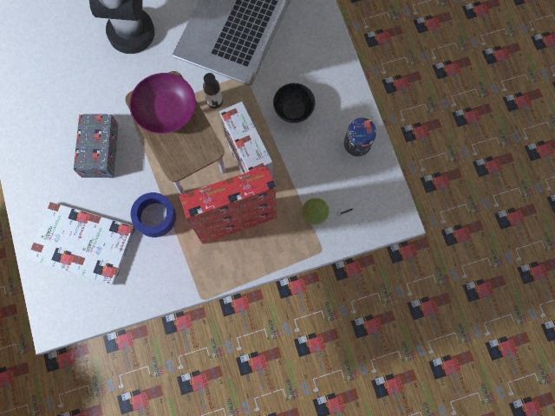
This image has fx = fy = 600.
**Question:** Depth of the jar at x=360, y=137 from the viewer? Tell me briefly.
**Answer:** Maybe 5.0ft.

**Question:** How far into the scene is the box at x=244, y=139, counting from the camera? Tell me briefly.
**Answer:** 4.6ft, roughly.

**Question:** From the camera's point of view, which is nearer: the bowl at x=162, y=103 or the surface at x=204, y=53? Tell me briefly.
**Answer:** That would be the bowl at x=162, y=103.

